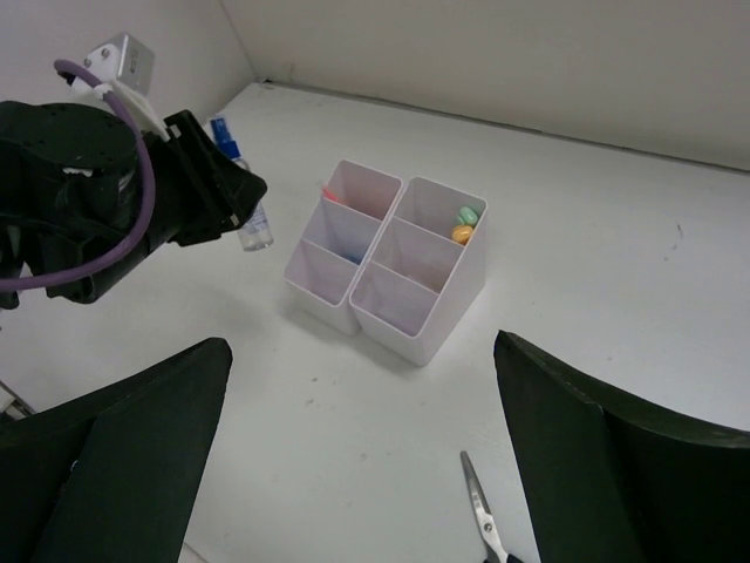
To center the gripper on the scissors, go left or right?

Right

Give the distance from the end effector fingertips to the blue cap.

13.8 inches

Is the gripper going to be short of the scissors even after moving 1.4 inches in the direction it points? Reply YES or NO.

NO

